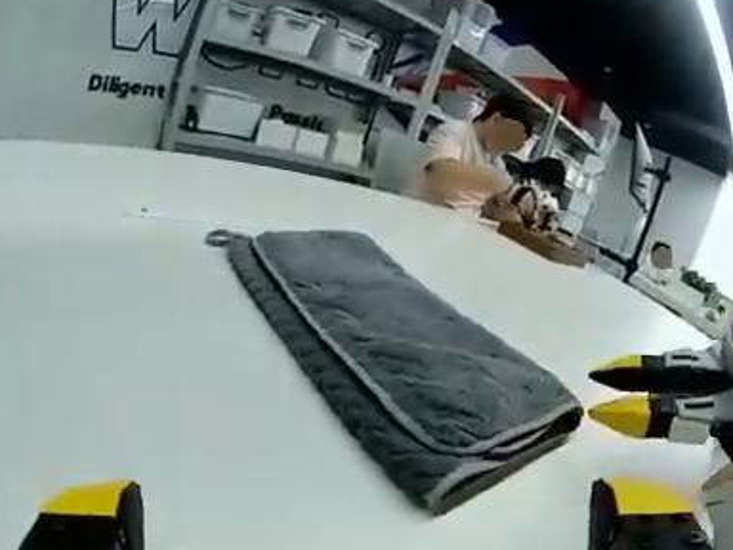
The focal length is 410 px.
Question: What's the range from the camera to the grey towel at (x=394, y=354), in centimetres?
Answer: 28.5 cm from the camera.

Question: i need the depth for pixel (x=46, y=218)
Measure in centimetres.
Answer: Approximately 35.3 cm.

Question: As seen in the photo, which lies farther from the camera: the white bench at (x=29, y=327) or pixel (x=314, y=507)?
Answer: It's the white bench at (x=29, y=327).

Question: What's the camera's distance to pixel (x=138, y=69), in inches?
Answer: I'd estimate 80.0 in.

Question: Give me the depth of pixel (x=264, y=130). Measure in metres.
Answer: I'd say 2.291 m.

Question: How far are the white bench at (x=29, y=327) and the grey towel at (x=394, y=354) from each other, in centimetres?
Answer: Close to 25.9 cm.

